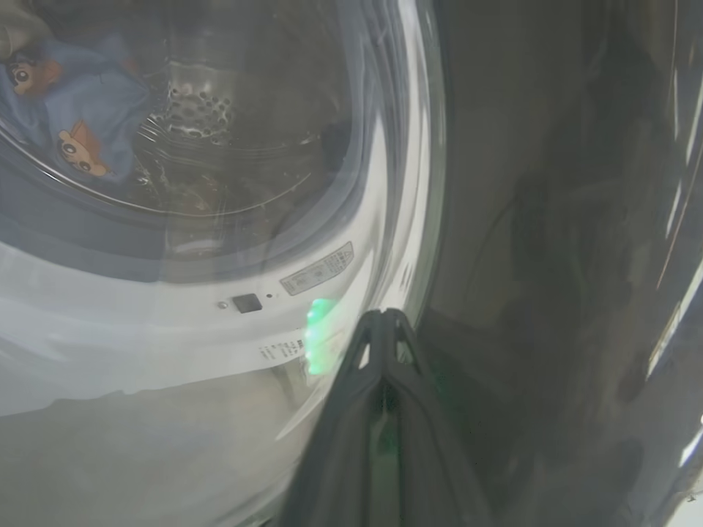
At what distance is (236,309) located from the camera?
12.78 inches

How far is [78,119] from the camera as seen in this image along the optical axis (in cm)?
31.2

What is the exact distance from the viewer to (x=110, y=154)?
1.099 feet

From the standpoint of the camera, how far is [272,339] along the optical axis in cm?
33.6

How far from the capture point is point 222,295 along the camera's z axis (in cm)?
31.7

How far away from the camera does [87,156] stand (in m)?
0.322

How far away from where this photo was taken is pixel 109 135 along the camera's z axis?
332mm

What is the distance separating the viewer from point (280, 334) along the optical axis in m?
0.334
